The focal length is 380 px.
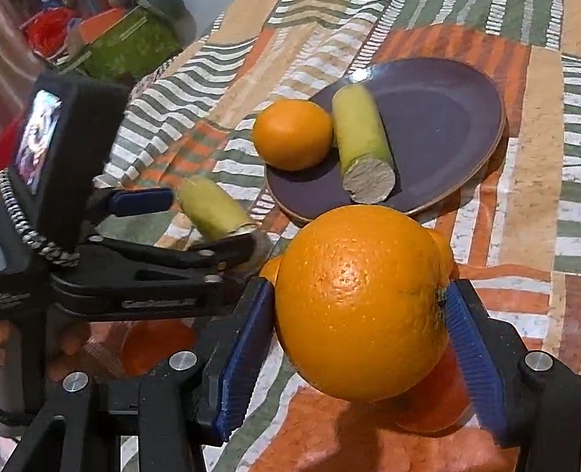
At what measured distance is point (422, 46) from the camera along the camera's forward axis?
0.34 metres

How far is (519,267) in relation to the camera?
0.18 meters

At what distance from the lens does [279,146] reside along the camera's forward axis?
0.911 feet

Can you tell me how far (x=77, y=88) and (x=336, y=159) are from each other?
8.30 inches

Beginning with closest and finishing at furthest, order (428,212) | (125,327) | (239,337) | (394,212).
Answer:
1. (239,337)
2. (394,212)
3. (428,212)
4. (125,327)

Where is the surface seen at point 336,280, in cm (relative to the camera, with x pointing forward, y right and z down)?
(10.4, 1.2, 1.2)

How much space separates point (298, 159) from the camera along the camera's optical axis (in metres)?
0.28

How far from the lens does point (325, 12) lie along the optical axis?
44.9 cm

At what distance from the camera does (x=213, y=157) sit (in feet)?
1.20

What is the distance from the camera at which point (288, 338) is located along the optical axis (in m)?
0.11

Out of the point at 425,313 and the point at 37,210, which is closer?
the point at 425,313

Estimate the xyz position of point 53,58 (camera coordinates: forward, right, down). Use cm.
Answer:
(134.6, -112.2, -74.3)

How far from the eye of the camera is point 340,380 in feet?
0.35

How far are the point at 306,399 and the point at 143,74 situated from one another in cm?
160.7

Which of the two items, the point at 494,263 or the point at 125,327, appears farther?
the point at 125,327

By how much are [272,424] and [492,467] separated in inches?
4.23

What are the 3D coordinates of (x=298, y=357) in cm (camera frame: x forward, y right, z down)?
(11.1, 0.1, 3.7)

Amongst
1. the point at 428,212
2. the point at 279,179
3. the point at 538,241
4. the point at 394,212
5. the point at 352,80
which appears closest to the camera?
the point at 394,212

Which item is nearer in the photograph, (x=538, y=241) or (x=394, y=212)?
(x=394, y=212)

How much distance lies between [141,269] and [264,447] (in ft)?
0.34

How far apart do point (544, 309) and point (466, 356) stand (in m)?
0.10

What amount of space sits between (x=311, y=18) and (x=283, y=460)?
491 mm

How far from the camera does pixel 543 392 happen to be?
5.9cm
